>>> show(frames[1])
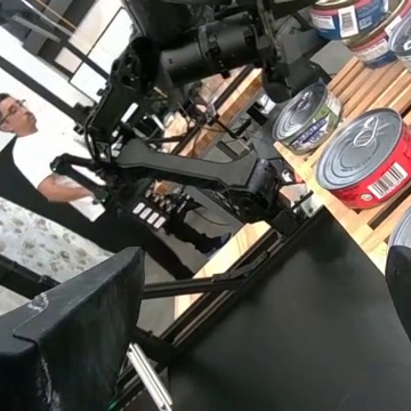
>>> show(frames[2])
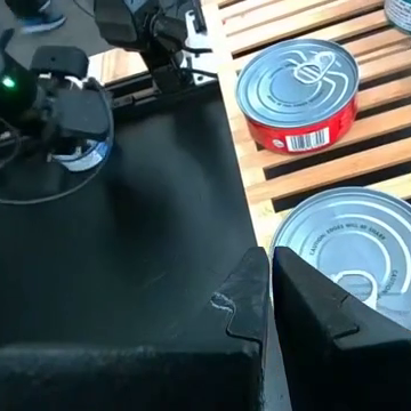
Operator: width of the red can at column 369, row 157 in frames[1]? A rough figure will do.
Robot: Just about 8 cm.
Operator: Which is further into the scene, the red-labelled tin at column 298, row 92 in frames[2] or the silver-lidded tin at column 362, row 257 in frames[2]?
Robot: The red-labelled tin, it's more distant.
